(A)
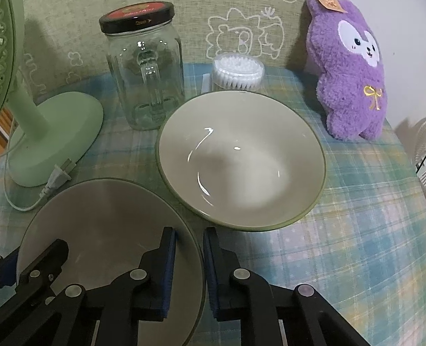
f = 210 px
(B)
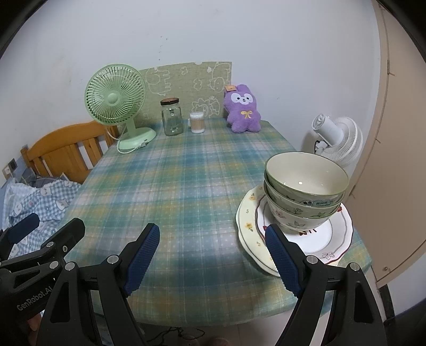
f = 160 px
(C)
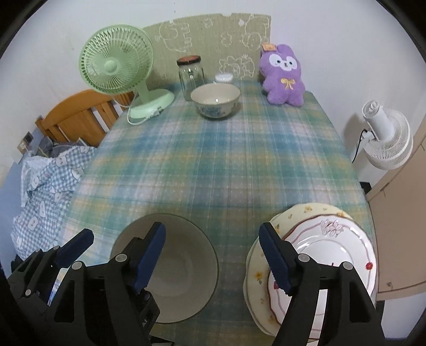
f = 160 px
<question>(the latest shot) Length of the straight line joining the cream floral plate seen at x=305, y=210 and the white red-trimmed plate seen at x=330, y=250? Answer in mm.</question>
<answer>About 76 mm.</answer>
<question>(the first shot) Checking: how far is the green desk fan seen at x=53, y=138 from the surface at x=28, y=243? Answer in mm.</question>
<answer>Approximately 161 mm.</answer>
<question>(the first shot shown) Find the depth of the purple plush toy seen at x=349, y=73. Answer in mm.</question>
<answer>It's roughly 201 mm from the lens.</answer>
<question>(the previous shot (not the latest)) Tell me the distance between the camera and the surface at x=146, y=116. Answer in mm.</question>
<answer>The depth is 667 mm.</answer>
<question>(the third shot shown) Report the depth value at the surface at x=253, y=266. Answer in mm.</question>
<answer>178 mm or so.</answer>
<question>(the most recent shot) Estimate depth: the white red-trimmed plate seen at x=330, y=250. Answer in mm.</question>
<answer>The camera is 178 mm from the white red-trimmed plate seen at x=330, y=250.</answer>
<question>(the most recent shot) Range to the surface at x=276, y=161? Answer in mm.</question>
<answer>Maybe 310 mm.</answer>
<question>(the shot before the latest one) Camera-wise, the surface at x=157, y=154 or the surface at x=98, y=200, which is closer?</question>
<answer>The surface at x=98, y=200 is closest.</answer>
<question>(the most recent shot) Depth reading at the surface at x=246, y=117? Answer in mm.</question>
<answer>I'd estimate 395 mm.</answer>
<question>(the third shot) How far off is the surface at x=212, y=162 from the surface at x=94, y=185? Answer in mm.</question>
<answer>roughly 295 mm</answer>
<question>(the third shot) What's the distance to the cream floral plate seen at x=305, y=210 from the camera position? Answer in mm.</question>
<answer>Roughly 208 mm from the viewpoint.</answer>
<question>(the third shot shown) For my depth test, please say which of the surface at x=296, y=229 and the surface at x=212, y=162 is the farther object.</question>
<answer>It's the surface at x=212, y=162.</answer>
